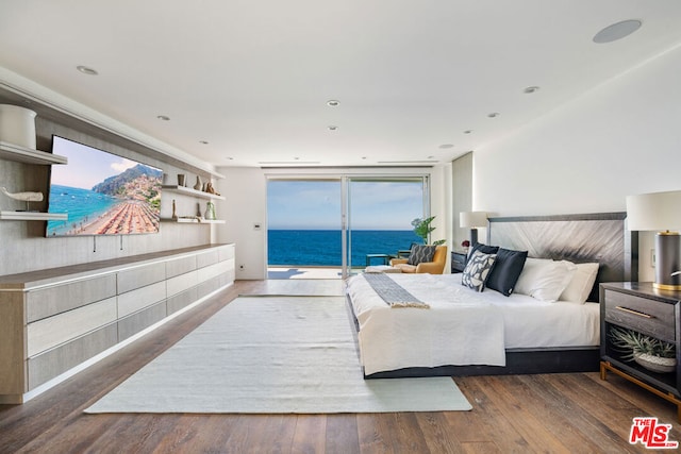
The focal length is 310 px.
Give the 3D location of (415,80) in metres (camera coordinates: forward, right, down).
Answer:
(2.67, 0.65, -1.28)

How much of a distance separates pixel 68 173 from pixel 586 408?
462 centimetres

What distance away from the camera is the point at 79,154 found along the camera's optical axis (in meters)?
3.03

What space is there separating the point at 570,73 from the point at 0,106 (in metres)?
4.51

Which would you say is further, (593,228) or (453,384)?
(593,228)

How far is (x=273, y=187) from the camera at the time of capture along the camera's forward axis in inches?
433

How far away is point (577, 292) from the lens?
2.70m

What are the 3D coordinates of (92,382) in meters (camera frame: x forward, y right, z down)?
(2.40, -1.95, 1.22)

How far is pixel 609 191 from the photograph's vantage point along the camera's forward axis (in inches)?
111

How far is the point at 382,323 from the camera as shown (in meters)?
2.38

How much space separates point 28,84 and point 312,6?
2696 mm

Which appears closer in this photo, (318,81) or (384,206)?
(318,81)

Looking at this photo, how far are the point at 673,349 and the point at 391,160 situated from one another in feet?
15.3

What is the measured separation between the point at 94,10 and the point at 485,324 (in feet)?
11.0

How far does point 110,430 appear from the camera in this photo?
1.83m

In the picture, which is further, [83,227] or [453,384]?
[83,227]

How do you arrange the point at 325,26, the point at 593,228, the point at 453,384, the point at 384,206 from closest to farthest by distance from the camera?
the point at 325,26 → the point at 453,384 → the point at 593,228 → the point at 384,206

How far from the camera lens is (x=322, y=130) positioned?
4.06m

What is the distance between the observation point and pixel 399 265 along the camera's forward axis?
17.9 feet

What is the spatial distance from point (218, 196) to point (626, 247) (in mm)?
5996

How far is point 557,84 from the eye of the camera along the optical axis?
9.15ft

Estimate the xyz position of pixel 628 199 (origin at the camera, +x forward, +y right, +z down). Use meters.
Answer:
(2.18, 2.05, -0.20)

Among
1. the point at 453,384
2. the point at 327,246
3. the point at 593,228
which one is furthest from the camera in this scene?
the point at 327,246
